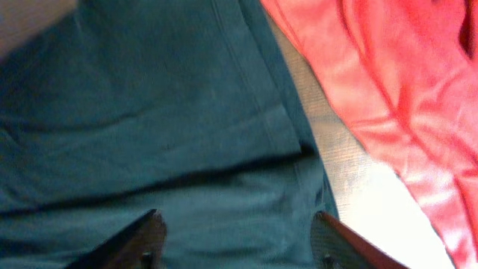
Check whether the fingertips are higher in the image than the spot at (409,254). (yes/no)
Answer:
Yes
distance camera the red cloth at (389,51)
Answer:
6.5 in
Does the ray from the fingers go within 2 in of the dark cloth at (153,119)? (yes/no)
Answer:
No
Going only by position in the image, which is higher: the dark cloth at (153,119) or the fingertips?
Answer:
The dark cloth at (153,119)
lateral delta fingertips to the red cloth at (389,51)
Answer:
Right by 4.1 in
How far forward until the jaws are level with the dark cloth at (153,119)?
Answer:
6.3 in
